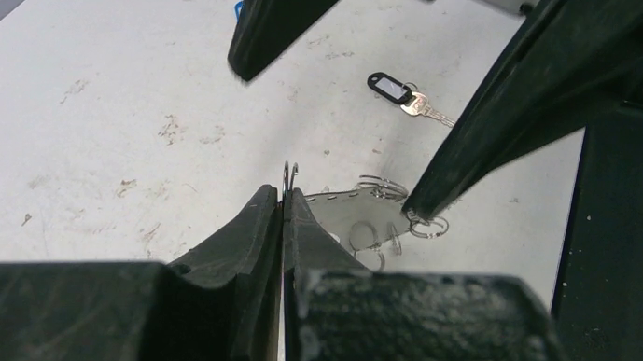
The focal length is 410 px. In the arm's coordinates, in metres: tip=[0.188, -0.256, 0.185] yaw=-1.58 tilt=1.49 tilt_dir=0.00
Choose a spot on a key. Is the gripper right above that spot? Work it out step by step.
Key: pixel (418, 106)
Where the gripper would land: (320, 307)
Offset right in the image ≈ 0.095 m
Offset up in the image ≈ 0.176 m
Image right, in the arm's axes = (cos(yaw), sin(yaw)) = (cos(-1.58), sin(-1.58)) = (-0.009, -1.000)
Image up, in the arm's axes = (-sin(yaw), cos(yaw)) = (1.000, -0.009)
Move = offset right · image right + offset up · image up = 0.095 · (-0.009, -1.000) + 0.176 · (1.000, -0.009) = (0.175, -0.097) m
Goal = tip + move = (0.188, -0.256) + (0.175, -0.097) = (0.363, -0.353) m
Length of the move = √(0.175² + (-0.097)²) = 0.200 m
Lined up (within 0.02 m)? 0.200 ≥ 0.02, so no
